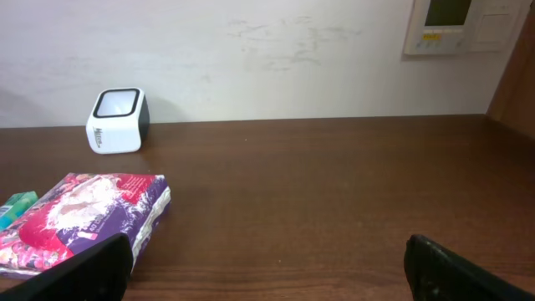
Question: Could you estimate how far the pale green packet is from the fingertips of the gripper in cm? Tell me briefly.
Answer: The gap is 35 centimetres.

